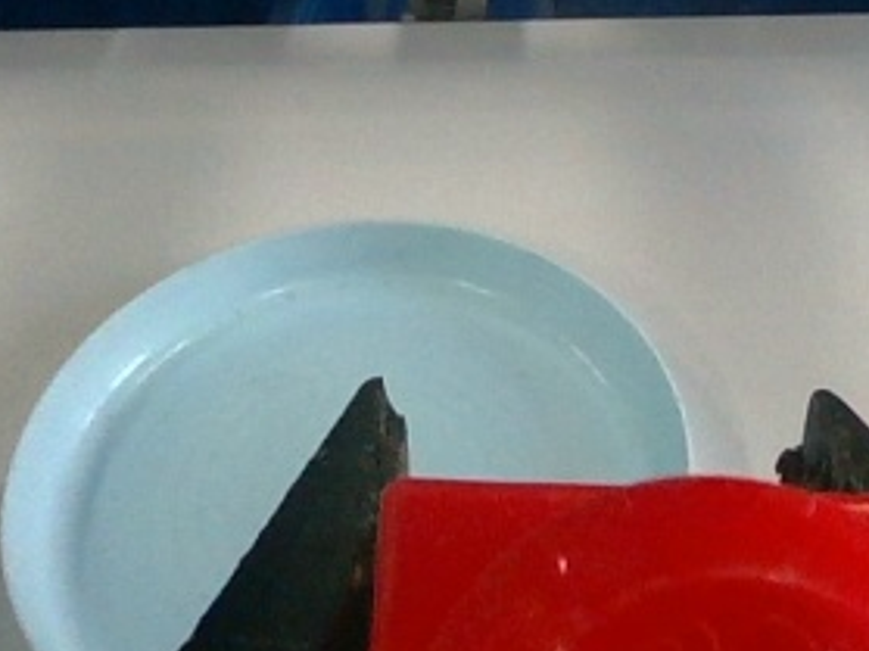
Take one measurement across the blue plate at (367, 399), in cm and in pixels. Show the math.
True size ~ 18.3 cm
Edges: (3, 560), (601, 296)
Size in the image = sqrt((601 - 3)**2 + (560 - 296)**2) = 654 px
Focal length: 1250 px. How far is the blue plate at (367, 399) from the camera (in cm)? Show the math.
Distance from the camera = focal length * true size / size in the image = 1250 * 18.3 / 654 = 35.0 cm
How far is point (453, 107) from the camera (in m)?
0.504
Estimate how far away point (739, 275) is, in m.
0.421
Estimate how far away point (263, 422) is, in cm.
36.9
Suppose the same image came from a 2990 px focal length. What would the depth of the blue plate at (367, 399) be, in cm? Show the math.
Distance from the camera = focal length * true size / size in the image = 2990 * 18.3 / 654 = 83.7 cm
